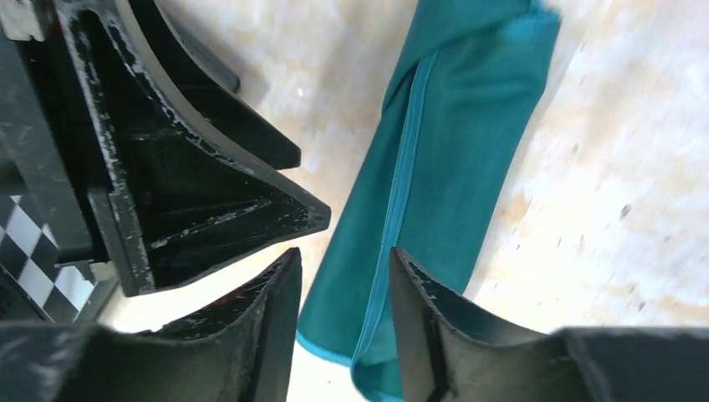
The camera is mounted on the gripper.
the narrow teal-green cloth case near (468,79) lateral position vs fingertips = 2.7 in right
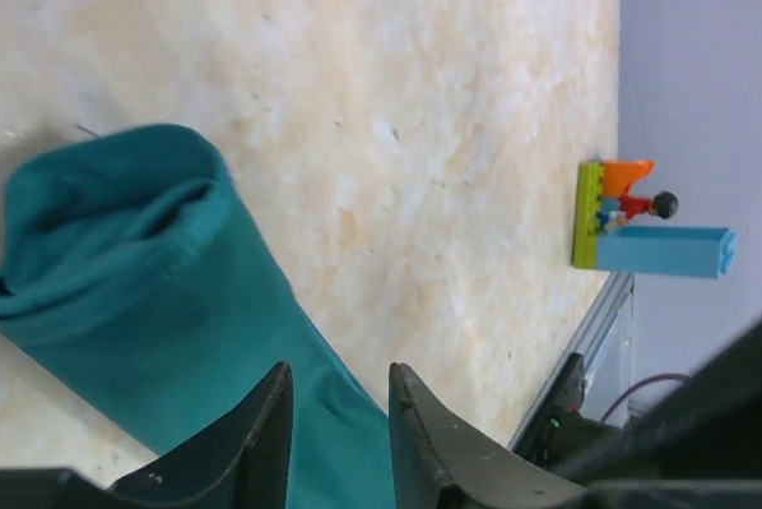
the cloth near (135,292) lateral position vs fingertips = 2.3 in left
